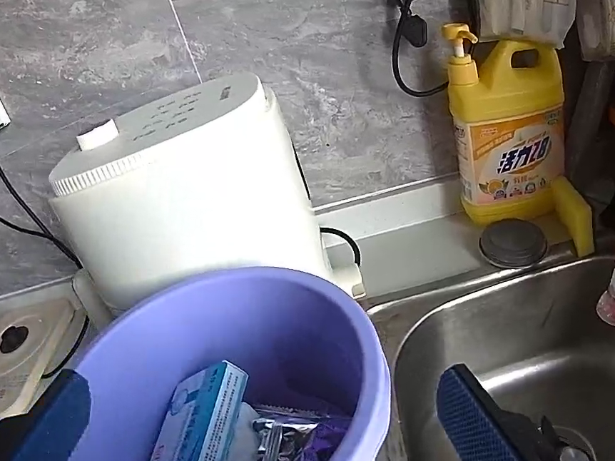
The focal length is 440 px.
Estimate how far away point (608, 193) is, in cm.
43.3
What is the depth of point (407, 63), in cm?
45.7
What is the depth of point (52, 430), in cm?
8.6
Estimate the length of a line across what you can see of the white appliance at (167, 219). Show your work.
Real size ≈ 19.1 cm
Endpoints: (73, 245), (303, 182)
Apparent size = √((303 - 73)² + (245 - 182)²) = 238 px
